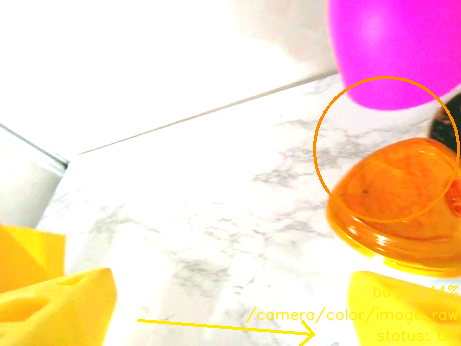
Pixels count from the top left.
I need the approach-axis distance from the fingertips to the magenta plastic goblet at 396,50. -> 10.6 cm
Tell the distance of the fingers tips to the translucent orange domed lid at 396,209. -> 15.1 cm
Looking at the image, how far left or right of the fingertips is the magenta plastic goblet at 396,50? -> right by 9.3 cm
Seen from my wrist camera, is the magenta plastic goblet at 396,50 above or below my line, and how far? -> up by 6.9 cm
